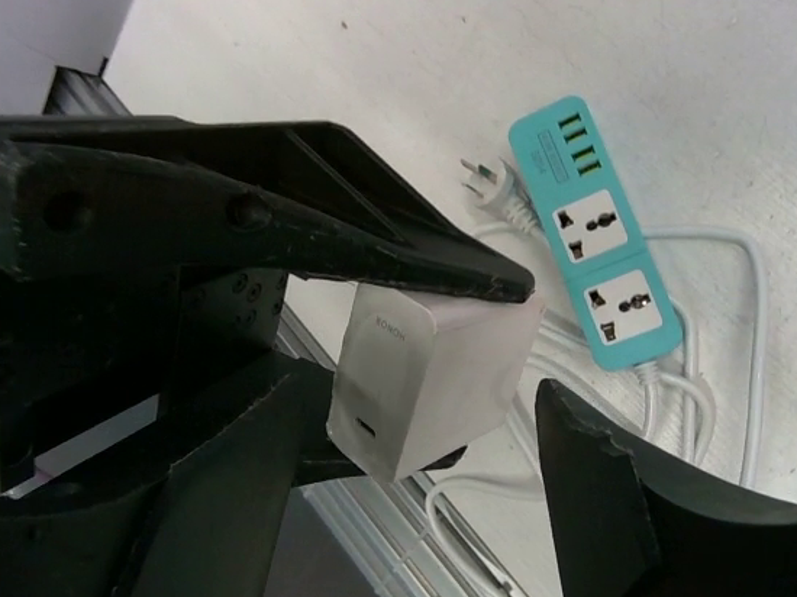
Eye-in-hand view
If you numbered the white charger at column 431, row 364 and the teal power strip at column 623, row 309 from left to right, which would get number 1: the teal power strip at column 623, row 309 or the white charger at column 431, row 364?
the white charger
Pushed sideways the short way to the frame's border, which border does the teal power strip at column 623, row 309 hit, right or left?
right
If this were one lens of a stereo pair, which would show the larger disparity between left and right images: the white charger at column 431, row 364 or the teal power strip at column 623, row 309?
the white charger
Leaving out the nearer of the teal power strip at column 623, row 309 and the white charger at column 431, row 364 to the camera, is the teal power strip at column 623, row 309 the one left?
yes
